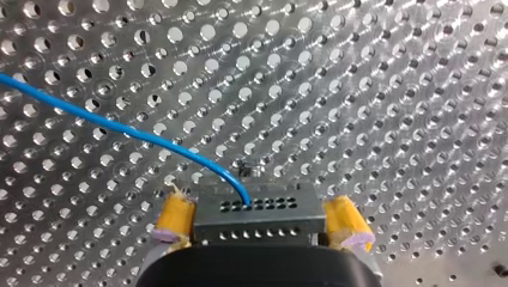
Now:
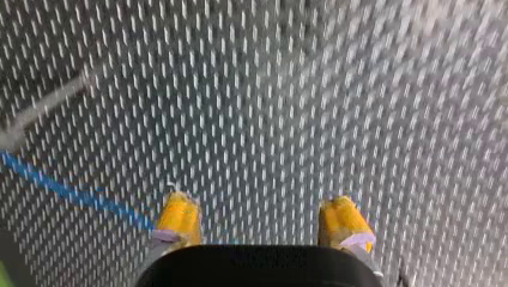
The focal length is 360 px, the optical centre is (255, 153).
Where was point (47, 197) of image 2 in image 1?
out of view
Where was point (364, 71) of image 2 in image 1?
out of view
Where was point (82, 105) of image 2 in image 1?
out of view
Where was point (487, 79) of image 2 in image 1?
out of view
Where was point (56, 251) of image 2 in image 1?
out of view
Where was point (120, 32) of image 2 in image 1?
out of view
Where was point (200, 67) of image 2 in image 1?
out of view
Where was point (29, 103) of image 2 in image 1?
out of view
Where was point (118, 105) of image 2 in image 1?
out of view
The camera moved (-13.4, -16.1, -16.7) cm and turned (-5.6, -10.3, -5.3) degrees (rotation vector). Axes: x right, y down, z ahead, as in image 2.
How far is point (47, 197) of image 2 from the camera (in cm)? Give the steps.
In image 1: out of view, so can't triangulate
Depth ≈ 44.5 cm
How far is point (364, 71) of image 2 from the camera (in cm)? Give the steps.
In image 1: out of view, so can't triangulate
Depth ≈ 31.3 cm
